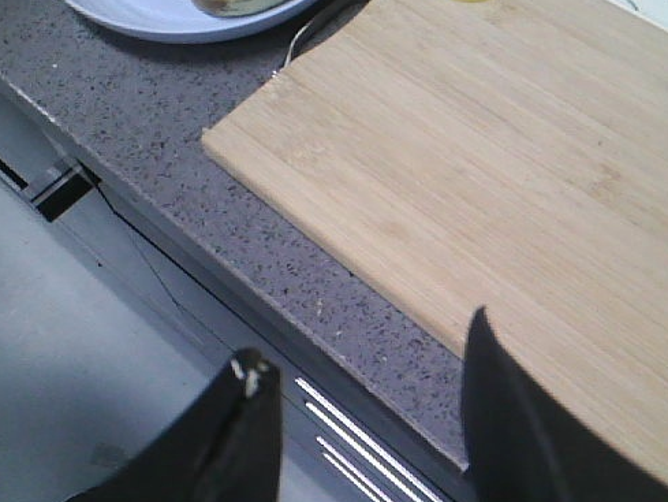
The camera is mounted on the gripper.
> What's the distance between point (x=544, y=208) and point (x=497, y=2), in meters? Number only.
0.149
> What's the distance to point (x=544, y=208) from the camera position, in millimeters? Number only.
344
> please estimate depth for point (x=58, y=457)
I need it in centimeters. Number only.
114.9
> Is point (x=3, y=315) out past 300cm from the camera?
No
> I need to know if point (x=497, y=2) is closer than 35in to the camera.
Yes
